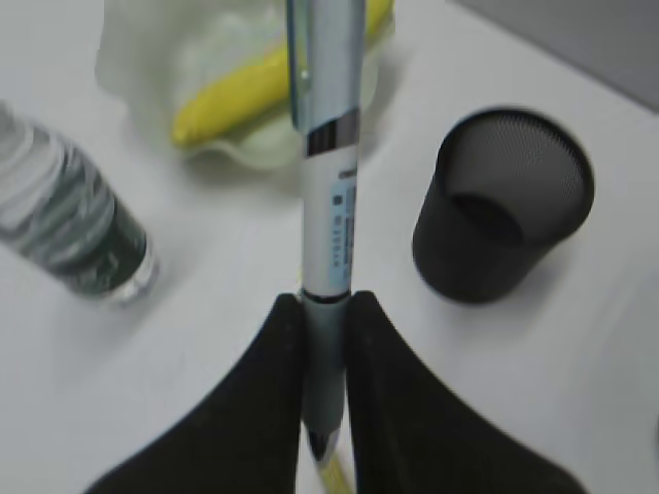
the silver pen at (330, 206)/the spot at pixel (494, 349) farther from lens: spot at pixel (494, 349)
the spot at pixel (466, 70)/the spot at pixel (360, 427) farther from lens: spot at pixel (466, 70)
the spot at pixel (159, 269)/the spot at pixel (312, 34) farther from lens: spot at pixel (159, 269)
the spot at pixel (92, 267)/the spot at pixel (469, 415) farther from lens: spot at pixel (92, 267)
